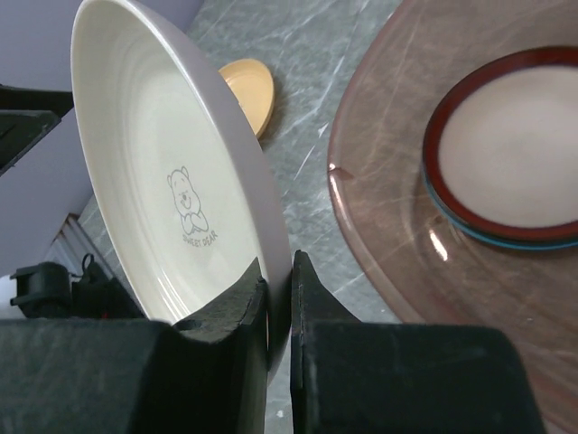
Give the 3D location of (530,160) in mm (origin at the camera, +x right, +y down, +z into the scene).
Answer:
(225, -52, 337)

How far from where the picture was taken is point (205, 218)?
0.607 feet

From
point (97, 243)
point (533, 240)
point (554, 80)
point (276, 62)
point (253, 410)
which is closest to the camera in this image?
point (253, 410)

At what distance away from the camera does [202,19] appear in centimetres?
79.5

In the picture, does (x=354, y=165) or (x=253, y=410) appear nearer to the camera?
(x=253, y=410)

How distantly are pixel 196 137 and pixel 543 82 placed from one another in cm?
35.8

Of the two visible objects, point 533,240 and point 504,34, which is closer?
point 533,240

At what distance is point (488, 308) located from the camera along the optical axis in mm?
352

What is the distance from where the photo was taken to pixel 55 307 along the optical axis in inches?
22.59

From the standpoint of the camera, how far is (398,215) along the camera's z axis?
42.8 centimetres

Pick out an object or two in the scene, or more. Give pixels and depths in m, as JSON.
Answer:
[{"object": "red-rimmed bowl", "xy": [515, 145], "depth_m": 0.348}]

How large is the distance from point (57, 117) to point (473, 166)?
424 mm

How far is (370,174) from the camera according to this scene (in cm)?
46.4

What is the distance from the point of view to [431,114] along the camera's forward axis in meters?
0.443

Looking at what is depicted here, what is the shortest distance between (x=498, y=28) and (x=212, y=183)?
0.442m

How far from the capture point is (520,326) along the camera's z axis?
334 millimetres

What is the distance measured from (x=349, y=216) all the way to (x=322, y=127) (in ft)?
0.909

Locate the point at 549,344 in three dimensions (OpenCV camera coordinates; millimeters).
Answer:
(231, 117, 319)
